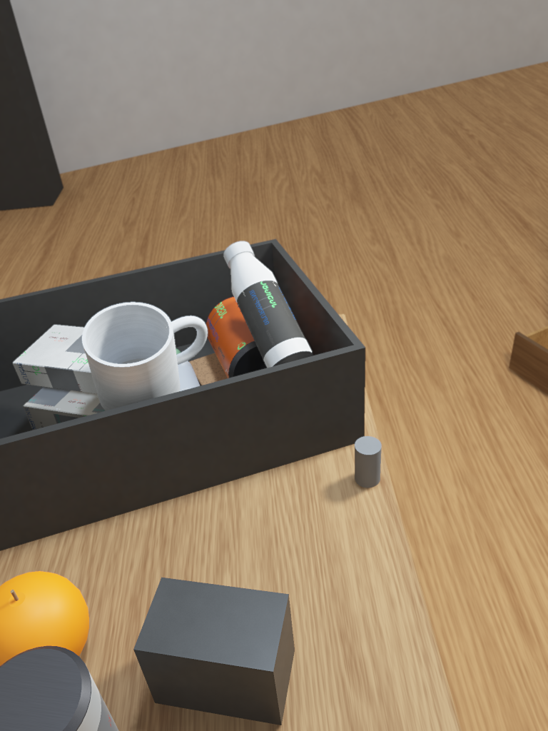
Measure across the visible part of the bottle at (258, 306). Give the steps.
Actual size ~ 4.4 cm
Opposite edges: (242, 315), (282, 294)
Size in pixels = sqrt((282 - 242)**2 + (315 - 294)**2) = 45 px
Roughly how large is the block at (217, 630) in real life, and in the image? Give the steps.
Actual size ~ 9.1 cm
Opposite edges: (203, 711), (225, 586)
Size in pixels = sqrt((225 - 203)**2 + (711 - 586)**2) = 127 px
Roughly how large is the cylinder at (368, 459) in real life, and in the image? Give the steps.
Actual size ~ 5.1 cm
Opposite edges: (368, 436), (368, 487)
Size in pixels = 487 - 436 = 51 px
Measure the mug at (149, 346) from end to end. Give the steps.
Actual size ~ 11.6 cm
Opposite edges: (88, 363), (207, 332)
Size in pixels = sqrt((207 - 88)**2 + (363 - 332)**2) = 123 px
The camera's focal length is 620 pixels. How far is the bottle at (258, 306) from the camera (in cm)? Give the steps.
Distance from the camera = focal length * actual size / size in pixels = 620 * 4.4 / 45 = 60.6 cm
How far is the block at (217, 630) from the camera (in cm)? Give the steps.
Distance from the camera = focal length * actual size / size in pixels = 620 * 9.1 / 127 = 44.4 cm
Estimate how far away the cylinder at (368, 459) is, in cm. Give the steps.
Distance from the camera = focal length * actual size / size in pixels = 620 * 5.1 / 51 = 62.0 cm
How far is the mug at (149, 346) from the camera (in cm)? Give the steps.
Distance from the camera = focal length * actual size / size in pixels = 620 * 11.6 / 123 = 58.5 cm
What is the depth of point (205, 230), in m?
2.586
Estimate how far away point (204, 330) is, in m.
0.590
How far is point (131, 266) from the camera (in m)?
2.376
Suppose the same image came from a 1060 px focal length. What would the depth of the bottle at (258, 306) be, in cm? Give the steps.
Distance from the camera = focal length * actual size / size in pixels = 1060 * 4.4 / 45 = 103.6 cm
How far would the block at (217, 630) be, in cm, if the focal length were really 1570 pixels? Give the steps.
Distance from the camera = focal length * actual size / size in pixels = 1570 * 9.1 / 127 = 112.5 cm
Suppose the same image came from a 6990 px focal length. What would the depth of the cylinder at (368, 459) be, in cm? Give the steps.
Distance from the camera = focal length * actual size / size in pixels = 6990 * 5.1 / 51 = 699.0 cm
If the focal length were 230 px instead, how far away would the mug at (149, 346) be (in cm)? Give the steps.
Distance from the camera = focal length * actual size / size in pixels = 230 * 11.6 / 123 = 21.7 cm
